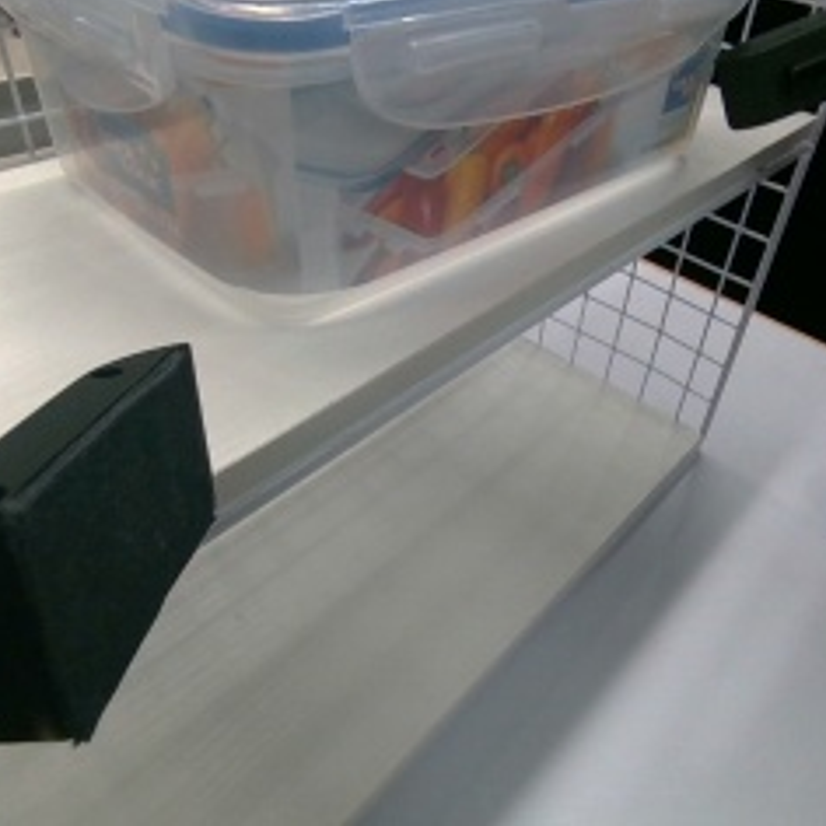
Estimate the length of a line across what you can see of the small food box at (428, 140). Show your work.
True size ≈ 18.8 cm
Edges: (57, 140), (680, 140)
Size in the image = 680 - 57 = 623 px
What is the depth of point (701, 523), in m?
0.412
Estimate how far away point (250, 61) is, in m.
0.132
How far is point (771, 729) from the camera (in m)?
0.325
